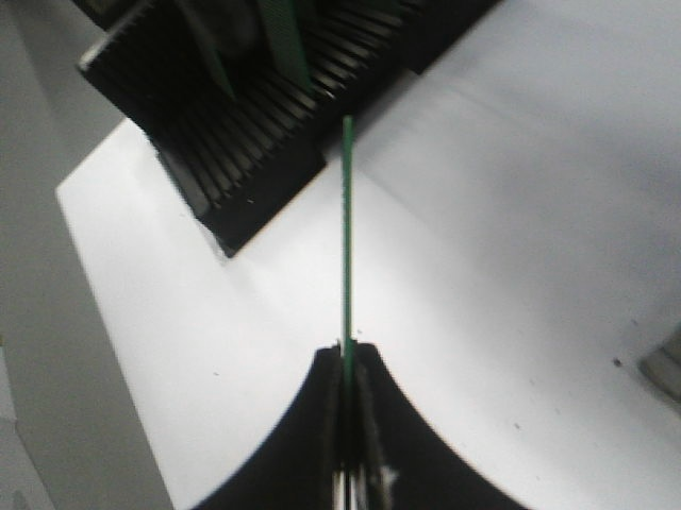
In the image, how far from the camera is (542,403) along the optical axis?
8.87 inches

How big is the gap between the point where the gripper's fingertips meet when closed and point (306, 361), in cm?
17.9

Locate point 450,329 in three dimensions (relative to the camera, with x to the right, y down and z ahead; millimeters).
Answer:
(56, 43, 260)

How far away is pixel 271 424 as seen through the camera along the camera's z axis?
28.3 cm

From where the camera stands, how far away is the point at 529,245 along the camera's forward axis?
26.1 centimetres

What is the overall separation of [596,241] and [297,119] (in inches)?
7.53

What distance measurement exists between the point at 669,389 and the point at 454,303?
9.6 cm

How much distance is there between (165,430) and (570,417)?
22.5cm

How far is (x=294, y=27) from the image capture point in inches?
12.50

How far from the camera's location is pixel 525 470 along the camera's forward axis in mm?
217

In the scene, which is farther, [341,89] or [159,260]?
[159,260]

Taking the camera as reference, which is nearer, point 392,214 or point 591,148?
point 591,148

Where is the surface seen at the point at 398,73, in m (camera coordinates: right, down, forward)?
(0.041, -0.113, 0.351)

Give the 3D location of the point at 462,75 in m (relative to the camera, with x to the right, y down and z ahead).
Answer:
(0.080, -0.107, 0.337)

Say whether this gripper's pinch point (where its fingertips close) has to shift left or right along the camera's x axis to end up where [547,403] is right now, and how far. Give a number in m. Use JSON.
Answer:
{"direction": "right", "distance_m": 0.086}

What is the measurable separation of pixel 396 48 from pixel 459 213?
0.405 feet

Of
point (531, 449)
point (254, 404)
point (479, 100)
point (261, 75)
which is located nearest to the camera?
point (531, 449)

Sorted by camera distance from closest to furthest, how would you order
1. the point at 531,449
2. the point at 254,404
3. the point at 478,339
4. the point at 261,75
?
the point at 531,449 → the point at 478,339 → the point at 254,404 → the point at 261,75

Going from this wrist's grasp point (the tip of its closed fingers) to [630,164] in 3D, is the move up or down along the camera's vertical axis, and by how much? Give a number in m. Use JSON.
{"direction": "up", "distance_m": 0.070}

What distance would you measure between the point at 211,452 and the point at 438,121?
0.24m

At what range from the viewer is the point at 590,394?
0.718ft

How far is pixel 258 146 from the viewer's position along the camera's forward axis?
347 mm

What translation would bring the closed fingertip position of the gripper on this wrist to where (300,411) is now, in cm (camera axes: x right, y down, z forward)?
(-0.9, -0.4, -3.1)

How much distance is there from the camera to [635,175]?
25.2 cm

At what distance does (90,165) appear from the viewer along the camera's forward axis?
0.51 m

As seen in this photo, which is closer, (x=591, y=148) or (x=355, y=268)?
(x=591, y=148)

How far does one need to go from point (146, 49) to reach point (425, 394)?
33.4 centimetres
